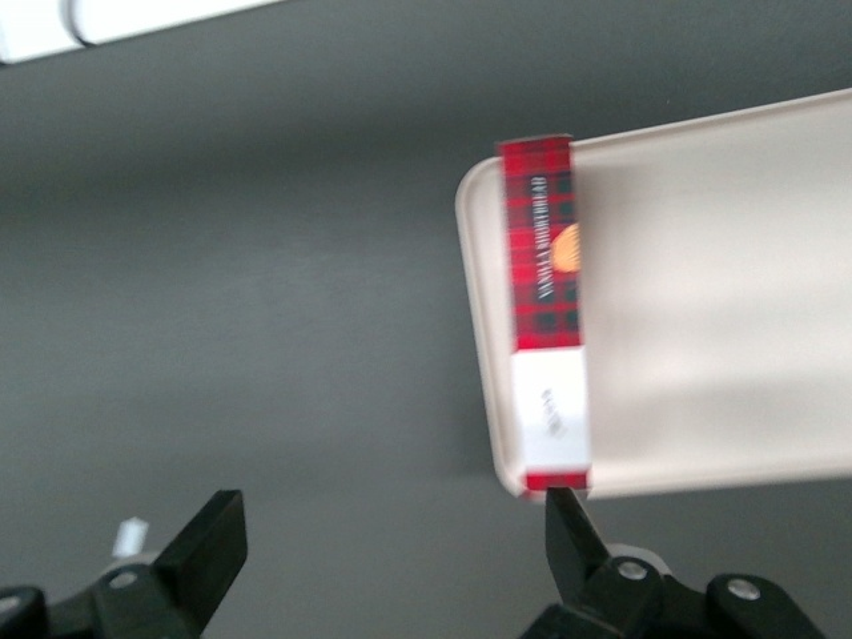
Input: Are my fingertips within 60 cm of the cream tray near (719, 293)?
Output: yes
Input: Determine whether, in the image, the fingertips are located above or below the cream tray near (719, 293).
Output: below
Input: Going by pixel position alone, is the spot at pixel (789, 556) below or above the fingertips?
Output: below
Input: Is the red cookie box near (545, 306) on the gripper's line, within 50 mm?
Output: no
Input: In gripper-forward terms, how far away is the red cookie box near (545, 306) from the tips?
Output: approximately 5.3 in
